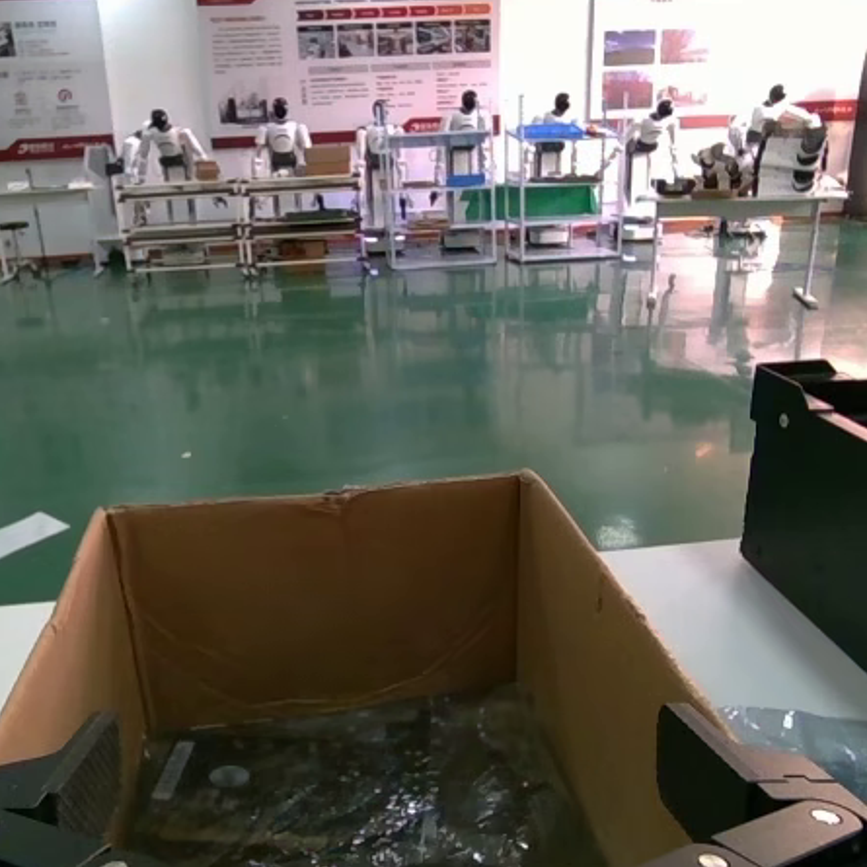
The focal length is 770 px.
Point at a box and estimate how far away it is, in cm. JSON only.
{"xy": [201, 614], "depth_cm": 44.1}
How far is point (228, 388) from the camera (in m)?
3.55
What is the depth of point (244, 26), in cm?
589.2
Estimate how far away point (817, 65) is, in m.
6.30
